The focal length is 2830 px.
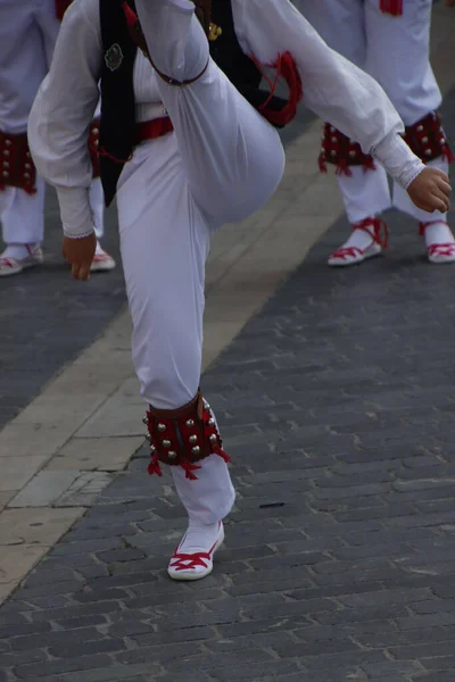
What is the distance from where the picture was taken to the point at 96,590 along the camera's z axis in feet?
25.3

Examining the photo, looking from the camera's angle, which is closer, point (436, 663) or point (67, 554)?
point (436, 663)

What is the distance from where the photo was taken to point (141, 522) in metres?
8.52

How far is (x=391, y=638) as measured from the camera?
684 centimetres

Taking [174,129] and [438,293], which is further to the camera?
[438,293]

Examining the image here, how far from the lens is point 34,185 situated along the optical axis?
13951mm

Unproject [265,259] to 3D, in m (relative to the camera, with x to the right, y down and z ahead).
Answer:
(0.19, -0.41, 14.12)

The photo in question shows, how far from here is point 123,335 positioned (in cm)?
1218

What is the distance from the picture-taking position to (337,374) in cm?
1084

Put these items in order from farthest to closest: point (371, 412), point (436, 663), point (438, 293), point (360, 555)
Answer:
point (438, 293) → point (371, 412) → point (360, 555) → point (436, 663)

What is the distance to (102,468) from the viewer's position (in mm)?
9377

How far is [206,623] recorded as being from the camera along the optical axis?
23.6ft

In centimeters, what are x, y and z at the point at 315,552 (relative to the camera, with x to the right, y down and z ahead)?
(25, 59, 790)

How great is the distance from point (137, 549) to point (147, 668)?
140 cm

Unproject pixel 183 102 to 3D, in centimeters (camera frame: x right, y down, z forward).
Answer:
(-10, -56, 664)

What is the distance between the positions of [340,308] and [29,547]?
4301mm

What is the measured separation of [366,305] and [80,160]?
16.6 feet

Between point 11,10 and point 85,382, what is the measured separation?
265 cm

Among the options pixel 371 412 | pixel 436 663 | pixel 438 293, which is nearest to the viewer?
pixel 436 663

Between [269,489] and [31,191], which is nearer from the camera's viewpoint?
[269,489]

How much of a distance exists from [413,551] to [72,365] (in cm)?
398

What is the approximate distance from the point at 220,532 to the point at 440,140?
5630 millimetres

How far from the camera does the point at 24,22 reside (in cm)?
1319
